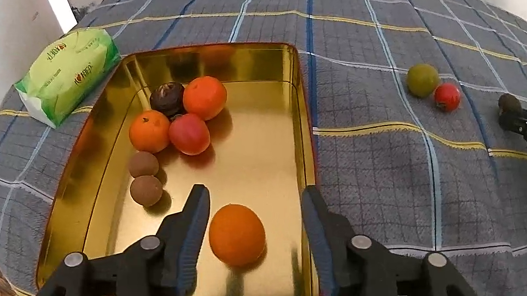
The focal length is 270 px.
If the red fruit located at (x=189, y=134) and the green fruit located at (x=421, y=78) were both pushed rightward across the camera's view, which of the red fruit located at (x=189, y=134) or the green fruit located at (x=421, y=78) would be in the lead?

The green fruit

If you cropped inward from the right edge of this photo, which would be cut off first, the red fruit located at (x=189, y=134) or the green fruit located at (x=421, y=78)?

The green fruit

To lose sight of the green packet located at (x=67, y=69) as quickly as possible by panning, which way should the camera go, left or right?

Right

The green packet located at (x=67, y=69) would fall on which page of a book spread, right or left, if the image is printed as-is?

Left

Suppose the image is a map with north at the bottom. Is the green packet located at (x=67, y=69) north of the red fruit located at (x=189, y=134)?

No

